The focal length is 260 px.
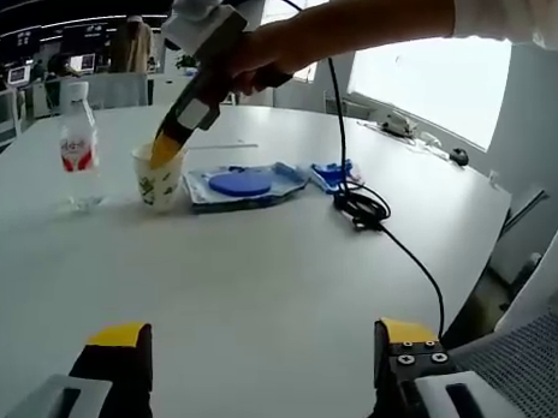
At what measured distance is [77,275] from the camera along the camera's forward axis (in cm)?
19.2

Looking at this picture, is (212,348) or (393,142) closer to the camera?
(212,348)

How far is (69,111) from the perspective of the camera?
21.0 cm

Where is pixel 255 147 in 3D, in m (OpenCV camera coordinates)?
(-0.058, -0.155, 0.622)

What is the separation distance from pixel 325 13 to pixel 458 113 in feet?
7.71

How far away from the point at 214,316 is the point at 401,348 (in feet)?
0.55

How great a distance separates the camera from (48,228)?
228 millimetres

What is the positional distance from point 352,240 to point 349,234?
1.4cm

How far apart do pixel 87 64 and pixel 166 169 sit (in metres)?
3.42

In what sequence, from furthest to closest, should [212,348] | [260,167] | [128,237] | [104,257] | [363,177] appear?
[363,177], [260,167], [128,237], [104,257], [212,348]

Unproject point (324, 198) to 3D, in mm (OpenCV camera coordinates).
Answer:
(80, -18, 444)

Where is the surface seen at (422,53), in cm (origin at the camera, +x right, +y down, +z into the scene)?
(145.7, -154.4, 187.5)

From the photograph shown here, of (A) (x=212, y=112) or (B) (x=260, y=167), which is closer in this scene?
(A) (x=212, y=112)

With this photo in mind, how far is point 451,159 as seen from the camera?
4.327ft

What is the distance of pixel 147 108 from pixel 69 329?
0.95 m

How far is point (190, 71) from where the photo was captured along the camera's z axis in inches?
123.22

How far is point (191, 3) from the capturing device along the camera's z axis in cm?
15.5

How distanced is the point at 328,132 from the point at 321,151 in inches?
12.15

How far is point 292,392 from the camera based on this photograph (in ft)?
0.51

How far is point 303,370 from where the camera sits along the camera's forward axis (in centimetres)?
17.4

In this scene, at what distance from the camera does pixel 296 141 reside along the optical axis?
74.4 centimetres

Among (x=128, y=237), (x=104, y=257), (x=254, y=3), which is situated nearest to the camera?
(x=104, y=257)
